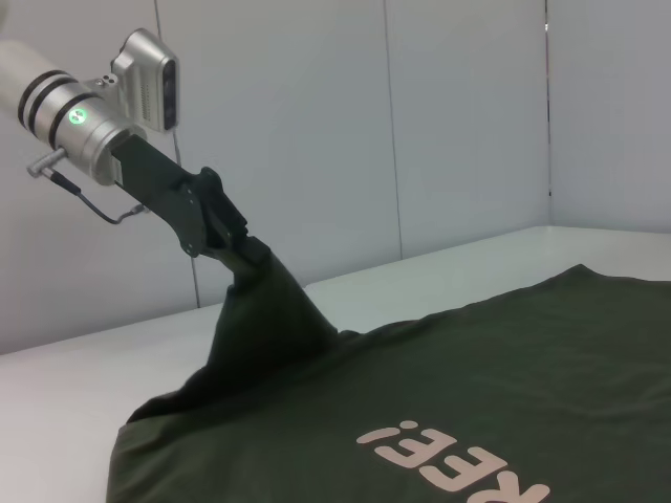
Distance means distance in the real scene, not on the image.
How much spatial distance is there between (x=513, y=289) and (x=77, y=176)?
0.575 meters

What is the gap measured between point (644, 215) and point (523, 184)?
225 mm

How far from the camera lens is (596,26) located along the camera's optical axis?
3.766 feet

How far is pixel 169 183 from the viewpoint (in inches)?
20.26

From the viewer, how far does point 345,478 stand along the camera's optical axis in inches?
15.84

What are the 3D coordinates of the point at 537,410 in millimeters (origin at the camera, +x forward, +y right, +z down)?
(475, 145, 116)

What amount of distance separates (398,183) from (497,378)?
594mm

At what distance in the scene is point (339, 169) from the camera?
1.018 m

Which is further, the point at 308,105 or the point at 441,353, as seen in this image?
the point at 308,105

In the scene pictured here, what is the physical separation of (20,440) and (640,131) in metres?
1.044

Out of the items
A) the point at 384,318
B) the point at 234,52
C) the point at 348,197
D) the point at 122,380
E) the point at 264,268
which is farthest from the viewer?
the point at 348,197

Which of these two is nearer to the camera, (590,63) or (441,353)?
(441,353)

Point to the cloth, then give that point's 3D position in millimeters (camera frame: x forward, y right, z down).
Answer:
[261, 314], at (552, -70, 53)

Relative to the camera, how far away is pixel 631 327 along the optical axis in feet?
2.088

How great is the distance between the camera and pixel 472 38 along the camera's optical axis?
114.1 centimetres

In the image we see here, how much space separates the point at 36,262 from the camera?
2.594 ft

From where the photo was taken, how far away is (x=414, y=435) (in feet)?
1.483

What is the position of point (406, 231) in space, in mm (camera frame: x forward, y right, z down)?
(1110, 113, -40)
